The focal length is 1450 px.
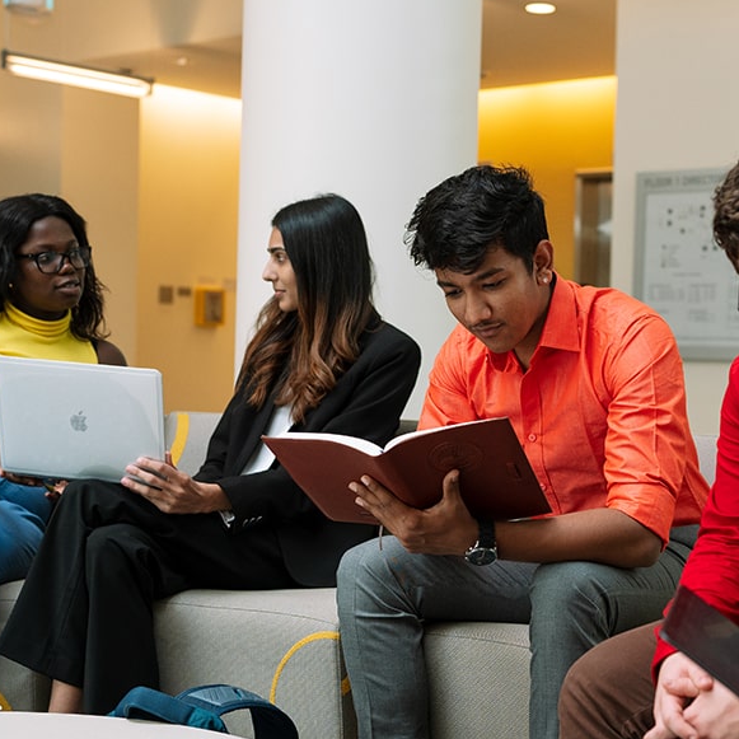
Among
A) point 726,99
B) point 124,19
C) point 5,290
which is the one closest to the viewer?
point 5,290

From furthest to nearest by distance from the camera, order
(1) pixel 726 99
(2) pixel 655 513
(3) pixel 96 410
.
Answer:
1. (1) pixel 726 99
2. (3) pixel 96 410
3. (2) pixel 655 513

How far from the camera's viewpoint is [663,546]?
2492mm

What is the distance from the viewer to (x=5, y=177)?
34.5ft

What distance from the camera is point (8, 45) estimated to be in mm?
10531

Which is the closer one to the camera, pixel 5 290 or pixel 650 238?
pixel 5 290

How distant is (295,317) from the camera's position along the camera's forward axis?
3383mm

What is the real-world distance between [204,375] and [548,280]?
8.76 metres

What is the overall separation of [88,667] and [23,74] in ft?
21.6

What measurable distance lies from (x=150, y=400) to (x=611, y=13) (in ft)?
19.4

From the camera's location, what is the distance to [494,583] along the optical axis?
266cm

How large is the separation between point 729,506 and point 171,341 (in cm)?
906

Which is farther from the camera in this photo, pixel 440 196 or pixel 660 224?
pixel 660 224

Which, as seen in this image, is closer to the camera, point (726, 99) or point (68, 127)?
point (726, 99)

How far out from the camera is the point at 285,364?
335cm

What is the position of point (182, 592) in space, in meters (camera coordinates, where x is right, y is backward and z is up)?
(-0.40, -3.13, -0.48)

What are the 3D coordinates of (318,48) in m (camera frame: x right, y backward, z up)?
(-0.16, -4.54, 0.99)

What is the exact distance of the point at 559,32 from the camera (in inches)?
349

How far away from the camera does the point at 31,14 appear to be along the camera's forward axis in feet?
25.1

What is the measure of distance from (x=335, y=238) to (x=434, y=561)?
3.02 ft

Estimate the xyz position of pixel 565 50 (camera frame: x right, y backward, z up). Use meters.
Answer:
(1.25, -9.31, 2.03)

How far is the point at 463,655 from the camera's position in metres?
2.65

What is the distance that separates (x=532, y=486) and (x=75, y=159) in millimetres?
8446
